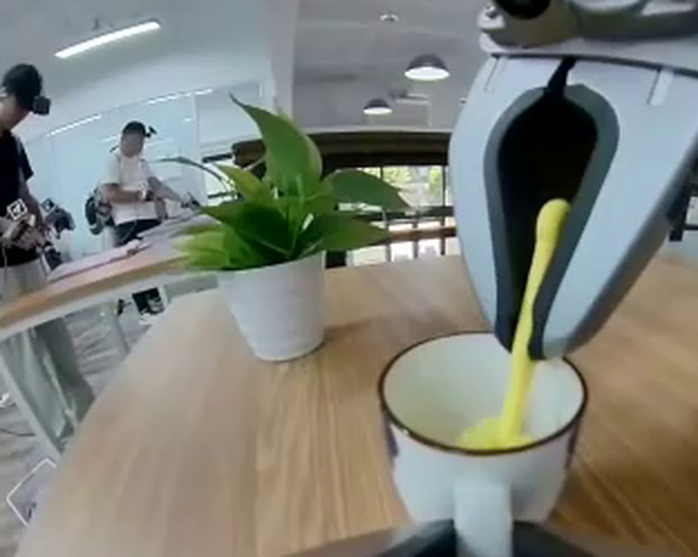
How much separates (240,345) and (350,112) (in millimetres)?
6580

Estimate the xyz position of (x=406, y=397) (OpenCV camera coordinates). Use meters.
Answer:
(0.021, 0.047, 0.130)

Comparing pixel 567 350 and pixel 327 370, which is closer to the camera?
pixel 567 350

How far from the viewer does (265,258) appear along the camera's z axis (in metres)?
0.323

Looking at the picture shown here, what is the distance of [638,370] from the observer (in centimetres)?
22.8

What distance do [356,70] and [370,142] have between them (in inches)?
233.04

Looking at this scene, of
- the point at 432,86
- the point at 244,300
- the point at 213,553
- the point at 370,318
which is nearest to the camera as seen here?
the point at 213,553

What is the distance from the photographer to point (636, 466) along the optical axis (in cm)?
13.6

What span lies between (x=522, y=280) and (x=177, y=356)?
409 mm

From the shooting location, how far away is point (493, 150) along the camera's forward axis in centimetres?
11.9

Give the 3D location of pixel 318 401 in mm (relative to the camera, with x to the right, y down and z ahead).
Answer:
(-28, 99, 276)

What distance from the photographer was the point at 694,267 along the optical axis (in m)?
0.529

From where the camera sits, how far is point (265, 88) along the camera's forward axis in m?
4.768

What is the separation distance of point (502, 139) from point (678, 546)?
0.706 feet

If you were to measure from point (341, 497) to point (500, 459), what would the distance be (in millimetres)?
125

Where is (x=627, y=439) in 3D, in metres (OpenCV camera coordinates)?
(0.183, 0.106, 0.158)

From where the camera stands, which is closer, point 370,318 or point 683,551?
point 683,551

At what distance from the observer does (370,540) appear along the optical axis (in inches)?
3.11

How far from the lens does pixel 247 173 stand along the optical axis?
0.322 m

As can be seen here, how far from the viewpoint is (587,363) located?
256 mm

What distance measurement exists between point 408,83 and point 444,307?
257.33 inches

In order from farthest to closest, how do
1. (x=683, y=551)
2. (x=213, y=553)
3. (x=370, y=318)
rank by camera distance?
(x=370, y=318), (x=213, y=553), (x=683, y=551)

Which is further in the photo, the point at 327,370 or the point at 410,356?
the point at 327,370
